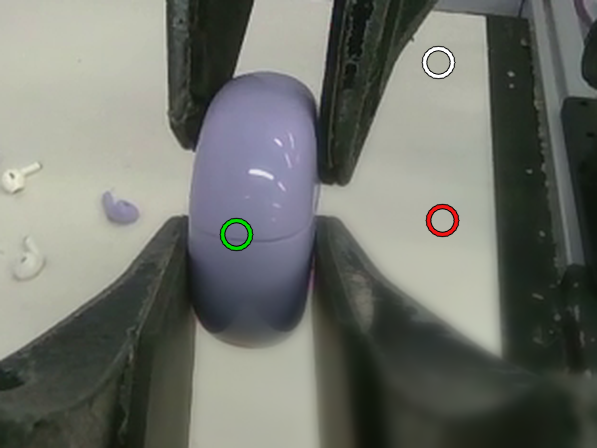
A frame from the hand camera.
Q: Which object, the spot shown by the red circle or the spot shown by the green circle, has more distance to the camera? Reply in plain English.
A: That's the spot shown by the red circle.
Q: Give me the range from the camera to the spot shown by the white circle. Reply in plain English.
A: Close to 625 mm.
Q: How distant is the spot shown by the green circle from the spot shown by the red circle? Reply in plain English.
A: Around 389 mm, point to point.
